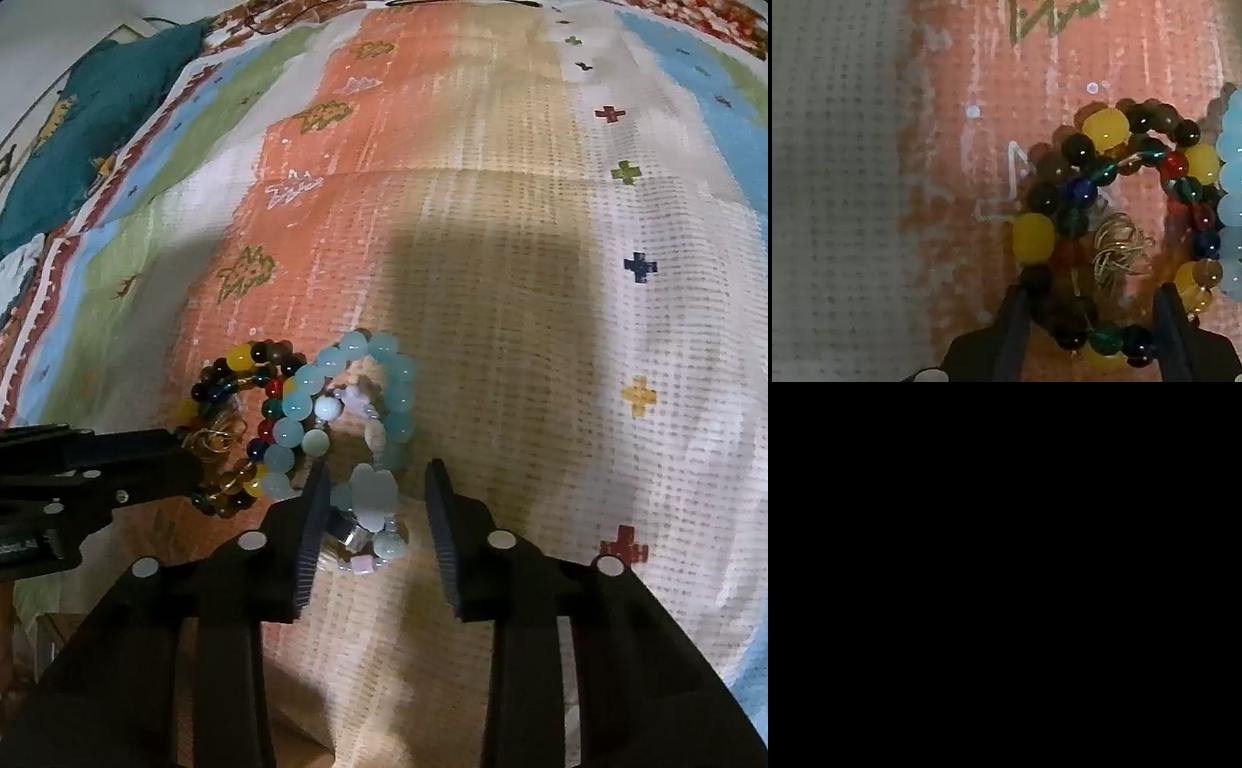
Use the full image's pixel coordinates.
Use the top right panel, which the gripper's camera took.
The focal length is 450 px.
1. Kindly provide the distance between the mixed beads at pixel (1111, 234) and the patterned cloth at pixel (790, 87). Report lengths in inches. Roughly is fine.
4 in
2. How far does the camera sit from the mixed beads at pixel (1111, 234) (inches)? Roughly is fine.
5 in
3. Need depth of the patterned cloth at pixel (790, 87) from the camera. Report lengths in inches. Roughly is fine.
5 in
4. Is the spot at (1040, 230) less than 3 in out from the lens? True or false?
false
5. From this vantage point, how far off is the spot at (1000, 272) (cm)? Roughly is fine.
13 cm
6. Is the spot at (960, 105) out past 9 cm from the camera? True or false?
true
